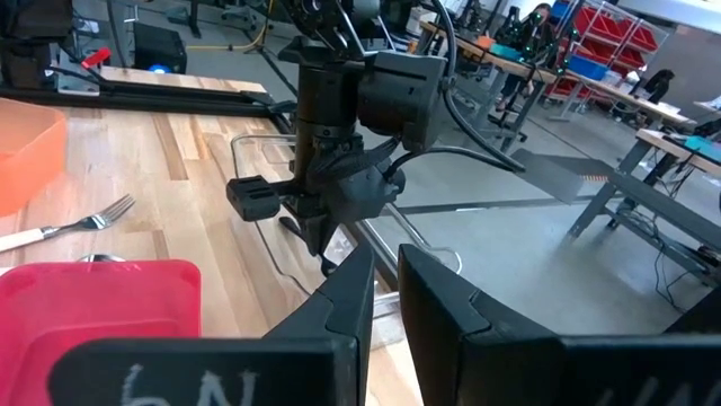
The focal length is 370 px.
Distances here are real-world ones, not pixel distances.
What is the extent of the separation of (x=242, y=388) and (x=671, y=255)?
3071 millimetres

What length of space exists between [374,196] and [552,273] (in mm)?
2199

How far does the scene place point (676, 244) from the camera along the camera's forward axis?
2.381m

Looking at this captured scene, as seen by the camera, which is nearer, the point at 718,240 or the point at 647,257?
the point at 718,240

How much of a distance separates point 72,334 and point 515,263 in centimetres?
218.0

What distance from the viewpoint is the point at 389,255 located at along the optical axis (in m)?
0.470

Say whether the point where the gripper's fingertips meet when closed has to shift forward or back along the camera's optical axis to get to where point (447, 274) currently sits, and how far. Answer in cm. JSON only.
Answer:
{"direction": "back", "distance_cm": 2.7}

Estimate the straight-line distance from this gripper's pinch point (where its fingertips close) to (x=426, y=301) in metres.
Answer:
0.033

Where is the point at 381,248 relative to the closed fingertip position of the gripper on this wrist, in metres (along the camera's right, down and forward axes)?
(0.018, 0.044, 0.369)

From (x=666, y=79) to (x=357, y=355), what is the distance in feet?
22.162

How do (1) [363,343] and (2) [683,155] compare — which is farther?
(2) [683,155]

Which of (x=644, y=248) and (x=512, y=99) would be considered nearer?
(x=644, y=248)

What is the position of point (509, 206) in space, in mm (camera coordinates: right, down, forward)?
(1108, 50, 2693)

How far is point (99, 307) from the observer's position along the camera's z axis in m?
0.291

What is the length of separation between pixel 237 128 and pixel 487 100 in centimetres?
296.3

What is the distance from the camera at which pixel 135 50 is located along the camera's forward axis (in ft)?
5.732

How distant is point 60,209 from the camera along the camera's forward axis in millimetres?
388

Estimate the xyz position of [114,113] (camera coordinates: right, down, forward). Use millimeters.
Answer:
(-391, -138, 578)

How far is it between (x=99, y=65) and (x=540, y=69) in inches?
133.19

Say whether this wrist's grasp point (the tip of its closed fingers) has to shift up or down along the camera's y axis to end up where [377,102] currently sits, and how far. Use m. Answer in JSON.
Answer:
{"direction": "up", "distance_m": 0.098}

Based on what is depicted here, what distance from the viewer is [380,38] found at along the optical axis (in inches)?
12.66

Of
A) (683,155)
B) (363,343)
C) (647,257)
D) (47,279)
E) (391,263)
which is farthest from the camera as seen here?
(647,257)

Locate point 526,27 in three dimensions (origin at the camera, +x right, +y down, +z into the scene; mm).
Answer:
(1456, -1501, 3162)

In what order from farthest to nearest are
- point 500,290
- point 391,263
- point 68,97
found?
point 500,290
point 68,97
point 391,263

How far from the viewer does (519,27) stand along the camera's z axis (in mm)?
3197

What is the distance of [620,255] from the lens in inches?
101.64

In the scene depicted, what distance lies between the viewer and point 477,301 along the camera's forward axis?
0.069 meters
